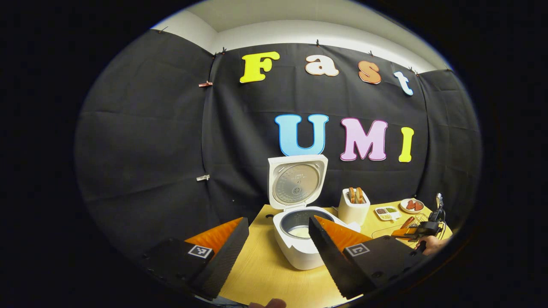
> I'm wondering how far the surface at (392,156) is from the surface at (284,97). Answer in m.
0.881 metres
> Can you tell if the surface at (392,156) is closer to the camera than the surface at (365,233)? Answer yes or no.
no
> How far away does the surface at (381,175) sit from the point where this was shot (m)?
0.735 metres
> Depth-wise, which is further back, the surface at (350,191) or the surface at (284,97)?
the surface at (284,97)
> how far between the surface at (350,191) and the surface at (381,175)
Answer in m.
0.399 metres
